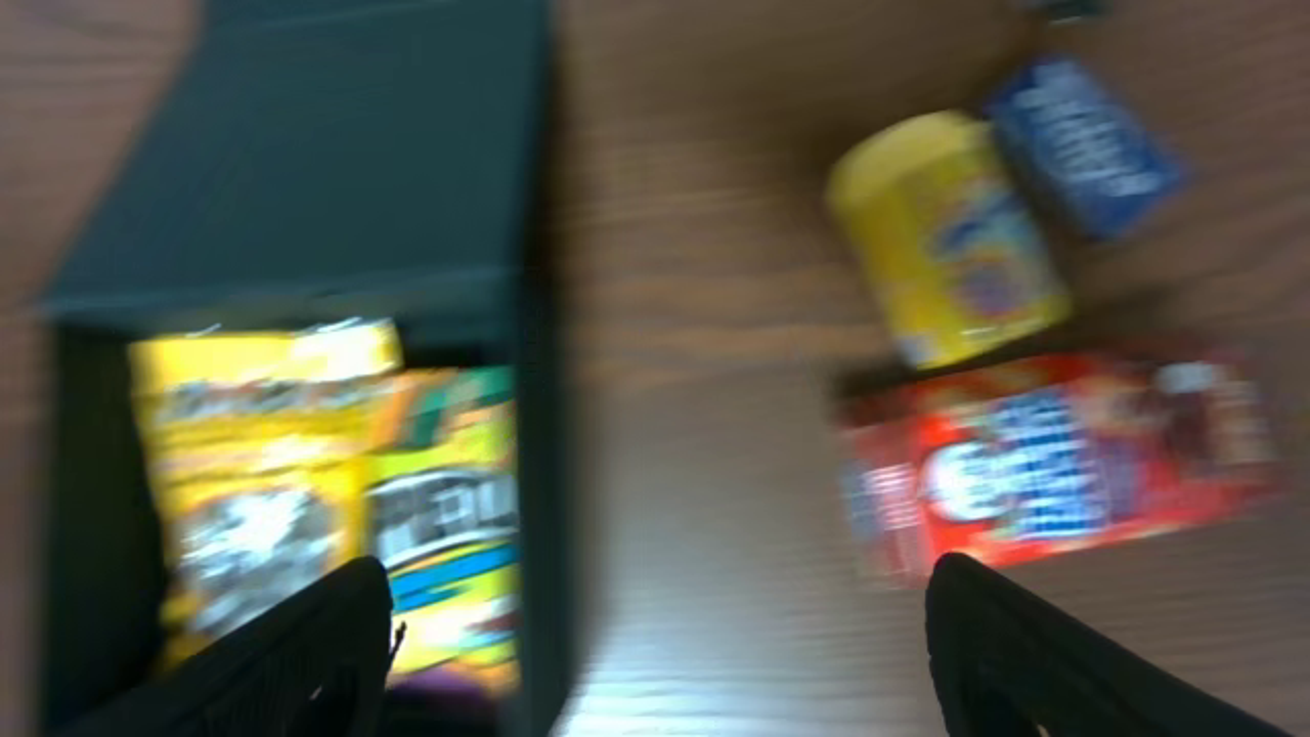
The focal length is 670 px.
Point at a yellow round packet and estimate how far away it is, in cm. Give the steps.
Location: (946, 226)
Edge pixels: (891, 128), (994, 346)
Apparent size = sqrt((994 - 891)^2 + (346 - 128)^2) = 241 px
Physical size: about 9.3 cm
Distance from the camera = focal length * physical size / apparent size = 670 * 9.3 / 241 = 25.9 cm
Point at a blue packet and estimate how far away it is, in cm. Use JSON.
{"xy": [1081, 140], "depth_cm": 27.5}
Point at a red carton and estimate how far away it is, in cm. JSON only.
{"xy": [1065, 461], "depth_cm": 24.7}
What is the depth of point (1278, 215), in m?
0.284
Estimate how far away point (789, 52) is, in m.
0.317
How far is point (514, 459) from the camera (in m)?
0.243
